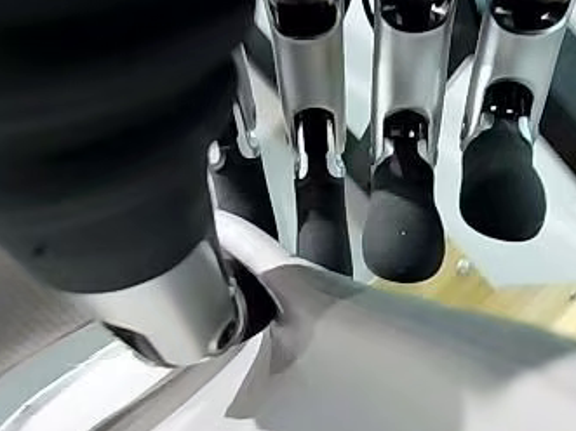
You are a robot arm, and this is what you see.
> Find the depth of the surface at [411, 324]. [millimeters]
Looks like 104 millimeters.
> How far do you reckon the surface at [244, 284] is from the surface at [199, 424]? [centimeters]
Around 3.1 centimeters.
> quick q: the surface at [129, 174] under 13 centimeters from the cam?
Yes
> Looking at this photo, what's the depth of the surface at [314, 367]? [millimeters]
110 millimeters.
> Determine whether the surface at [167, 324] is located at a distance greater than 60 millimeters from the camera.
Yes
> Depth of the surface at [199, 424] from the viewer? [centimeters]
About 11.7 centimeters.
